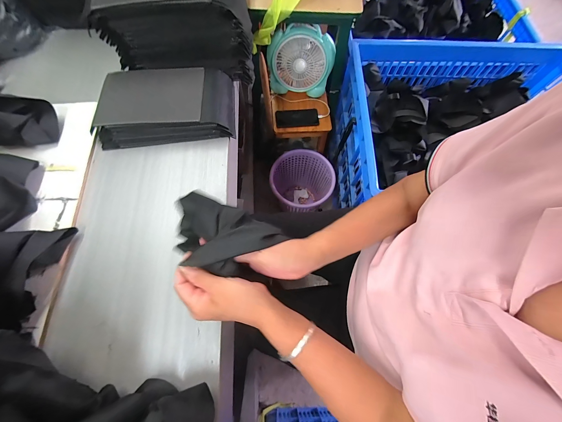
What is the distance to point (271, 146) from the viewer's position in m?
1.164

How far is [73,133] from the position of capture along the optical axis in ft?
1.702

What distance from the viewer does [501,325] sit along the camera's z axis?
0.576 ft

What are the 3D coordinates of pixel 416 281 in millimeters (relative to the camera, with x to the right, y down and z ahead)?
(166, 86, 292)

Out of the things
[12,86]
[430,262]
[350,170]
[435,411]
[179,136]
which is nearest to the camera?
[435,411]

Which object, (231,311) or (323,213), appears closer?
(231,311)

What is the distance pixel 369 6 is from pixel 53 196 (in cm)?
142.4

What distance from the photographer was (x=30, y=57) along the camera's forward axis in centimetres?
61.0

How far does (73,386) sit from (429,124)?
1.146 m

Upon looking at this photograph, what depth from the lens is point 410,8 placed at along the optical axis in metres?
1.127

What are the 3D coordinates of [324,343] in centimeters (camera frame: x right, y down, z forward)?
(5.8, 17.6, 31.8)

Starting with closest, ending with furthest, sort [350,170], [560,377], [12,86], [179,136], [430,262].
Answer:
[560,377]
[430,262]
[179,136]
[12,86]
[350,170]

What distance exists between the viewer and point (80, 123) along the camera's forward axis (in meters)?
0.527

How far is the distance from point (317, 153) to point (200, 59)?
0.608 metres

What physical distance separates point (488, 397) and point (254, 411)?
2.762 feet

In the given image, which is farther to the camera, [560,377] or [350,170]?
[350,170]

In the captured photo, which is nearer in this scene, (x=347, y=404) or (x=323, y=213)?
(x=347, y=404)

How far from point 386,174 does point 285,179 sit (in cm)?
50.7

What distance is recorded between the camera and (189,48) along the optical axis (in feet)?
1.674

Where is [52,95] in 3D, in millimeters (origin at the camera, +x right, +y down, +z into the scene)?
(-541, -274, 565)

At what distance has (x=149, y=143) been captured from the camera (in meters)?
0.519

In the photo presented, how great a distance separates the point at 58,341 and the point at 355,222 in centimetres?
50.2

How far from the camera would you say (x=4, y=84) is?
580mm
